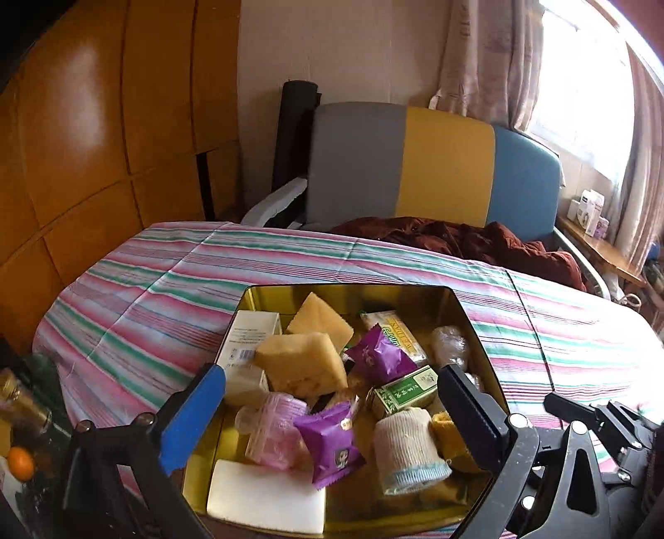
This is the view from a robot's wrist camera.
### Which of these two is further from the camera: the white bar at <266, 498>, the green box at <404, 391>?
green box

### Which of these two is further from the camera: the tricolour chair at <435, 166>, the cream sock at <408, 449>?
tricolour chair

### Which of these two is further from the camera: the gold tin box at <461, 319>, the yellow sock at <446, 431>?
gold tin box

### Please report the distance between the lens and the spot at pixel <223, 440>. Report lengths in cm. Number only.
20.6

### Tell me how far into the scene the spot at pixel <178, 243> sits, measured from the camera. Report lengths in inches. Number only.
21.2

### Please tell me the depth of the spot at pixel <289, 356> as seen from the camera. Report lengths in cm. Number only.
21.0

